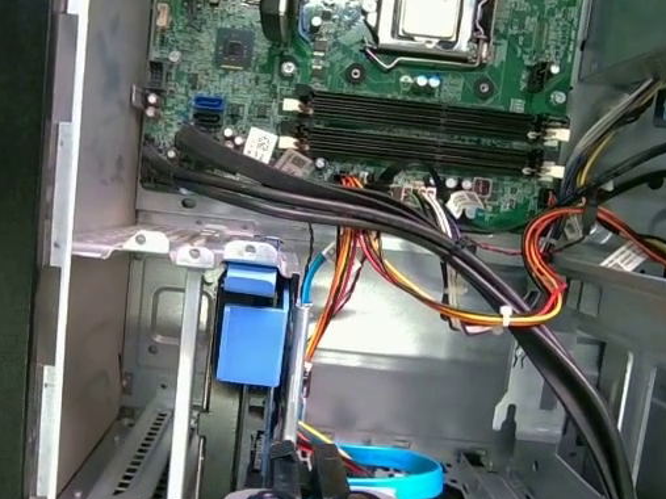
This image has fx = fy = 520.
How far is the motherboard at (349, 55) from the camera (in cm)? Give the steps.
Real size ≈ 24.5 cm
Opposite edges: (151, 33), (570, 81)
Size in pixels = √((570 − 151)² + (81 − 33)²) = 422 px
Distance from the camera = focal length × real size / size in pixels = 520 × 24.5 / 422 = 30.2 cm
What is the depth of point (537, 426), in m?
0.275
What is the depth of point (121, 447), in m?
0.271
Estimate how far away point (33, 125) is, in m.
0.151
